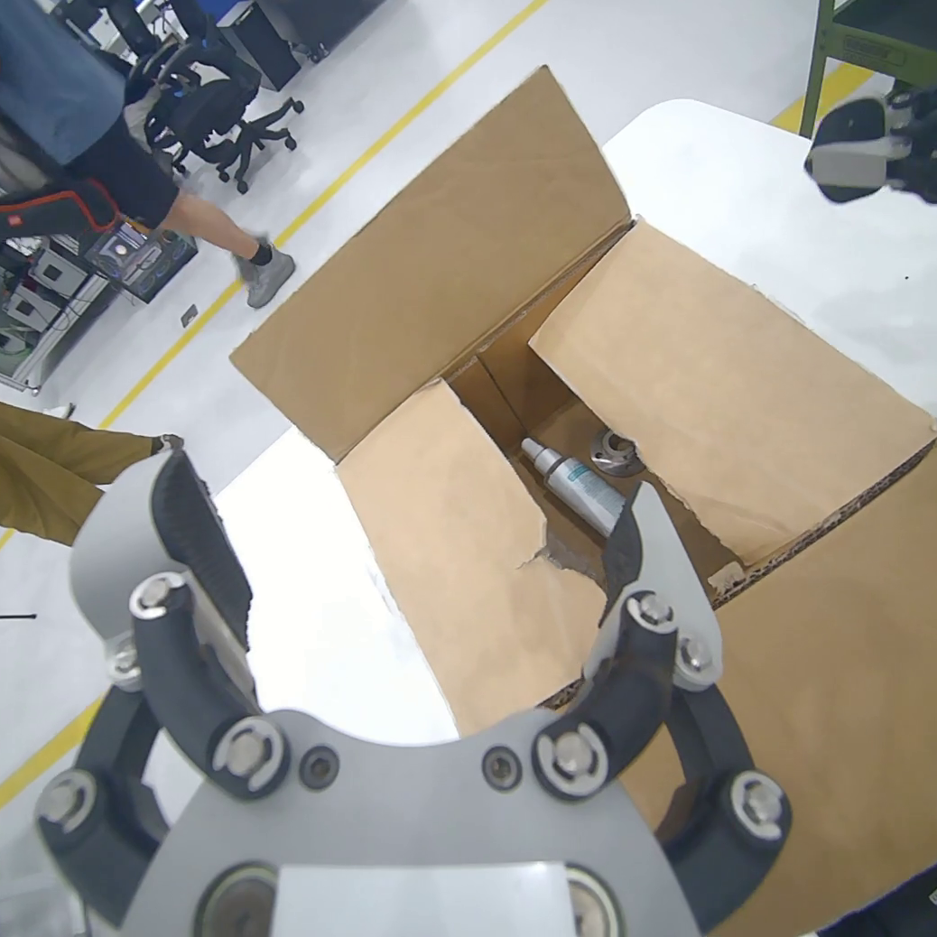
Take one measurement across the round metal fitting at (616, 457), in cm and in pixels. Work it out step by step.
Real span ≈ 5.1 cm
Edge pixels: (592, 443), (641, 471)
Apparent span = √((641 − 592)² + (471 − 443)²) = 56 px
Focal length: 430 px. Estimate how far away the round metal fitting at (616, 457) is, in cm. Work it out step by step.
Depth = focal length × real span / apparent span = 430 × 5.1 / 56 = 39.2 cm
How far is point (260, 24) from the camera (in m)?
2.615
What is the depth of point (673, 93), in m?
1.332
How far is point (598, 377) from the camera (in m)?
0.316
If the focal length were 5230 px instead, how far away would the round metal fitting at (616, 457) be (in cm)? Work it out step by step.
Depth = focal length × real span / apparent span = 5230 × 5.1 / 56 = 476.3 cm
